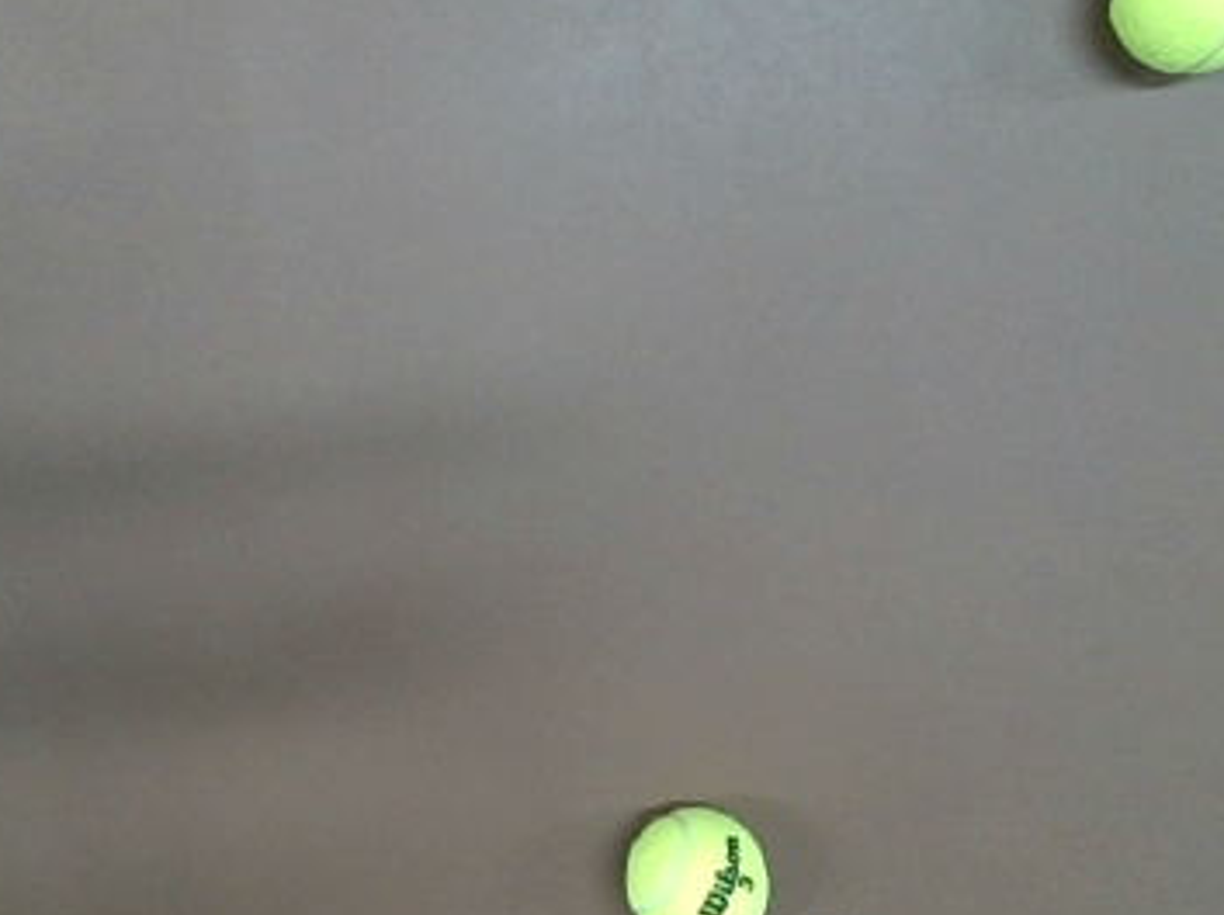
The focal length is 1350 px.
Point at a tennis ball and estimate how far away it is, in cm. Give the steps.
Position in the image: (698, 885)
Endpoints: (625, 882), (771, 882)
Size in pixels = 771 − 625 = 146 px
Actual size ≈ 7.0 cm
Distance from the camera = focal length × actual size / size in pixels = 1350 × 7.0 / 146 = 64.7 cm
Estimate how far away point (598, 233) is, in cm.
61.6
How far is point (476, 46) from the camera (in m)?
0.600
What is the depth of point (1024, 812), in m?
0.669
